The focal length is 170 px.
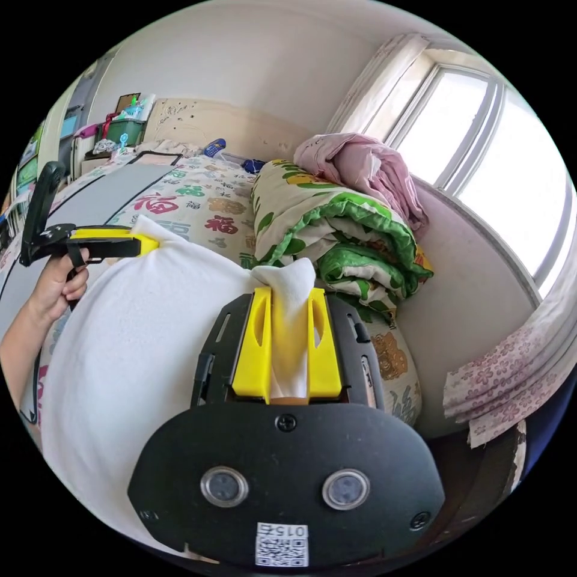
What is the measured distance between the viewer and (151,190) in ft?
2.637

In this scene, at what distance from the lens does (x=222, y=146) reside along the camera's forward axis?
1.687m

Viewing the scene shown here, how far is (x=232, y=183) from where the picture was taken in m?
1.317

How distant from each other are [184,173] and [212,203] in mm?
666

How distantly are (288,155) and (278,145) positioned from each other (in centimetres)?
21.7

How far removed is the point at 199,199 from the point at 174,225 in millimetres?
365

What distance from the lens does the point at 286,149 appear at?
1953 mm

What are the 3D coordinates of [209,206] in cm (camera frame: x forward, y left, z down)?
(92.7, 49.5, -53.4)

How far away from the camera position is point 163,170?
3.416 feet

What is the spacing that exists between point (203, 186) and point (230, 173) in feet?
2.001

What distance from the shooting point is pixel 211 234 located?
0.771 meters

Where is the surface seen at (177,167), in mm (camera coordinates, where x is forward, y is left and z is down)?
(1159, 1064, -1179)

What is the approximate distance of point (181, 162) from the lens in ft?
4.182

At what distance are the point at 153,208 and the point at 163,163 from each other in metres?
1.060

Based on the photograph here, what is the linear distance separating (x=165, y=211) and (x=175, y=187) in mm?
407

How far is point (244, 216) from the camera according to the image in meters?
1.009

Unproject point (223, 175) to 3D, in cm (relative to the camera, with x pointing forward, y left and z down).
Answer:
(138.5, 64.2, -115.1)

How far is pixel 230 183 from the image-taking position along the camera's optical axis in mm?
1308
